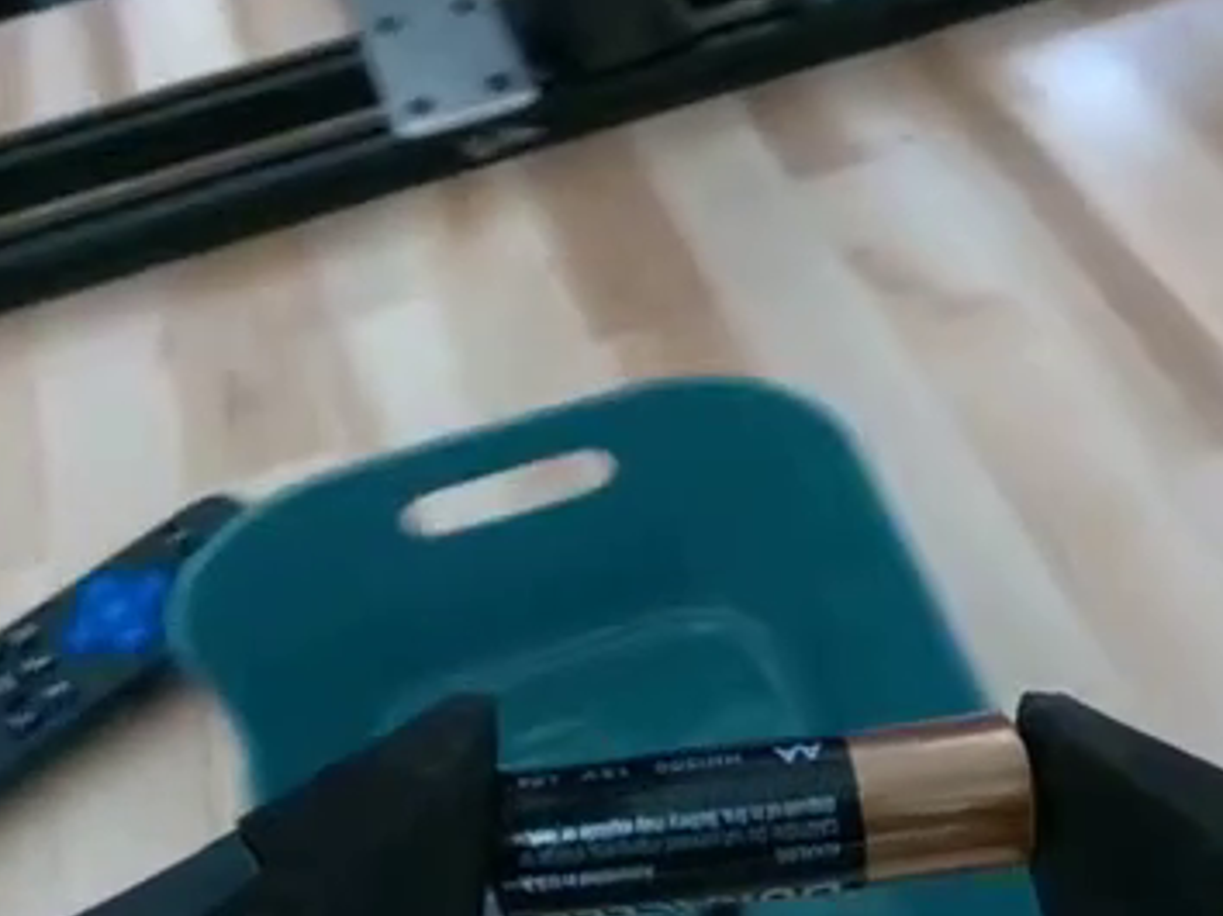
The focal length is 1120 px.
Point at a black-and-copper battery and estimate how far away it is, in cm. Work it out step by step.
Position in the image: (765, 814)
Edges: (498, 852), (1033, 786)
Size in pixels = √((1033 − 498)² + (852 − 786)²) = 539 px
Physical size ≈ 4.6 cm
Distance = focal length × physical size ÷ size in pixels = 1120 × 4.6 ÷ 539 = 9.6 cm
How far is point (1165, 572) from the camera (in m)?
0.295
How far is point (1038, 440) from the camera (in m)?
0.321
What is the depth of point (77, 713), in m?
0.277
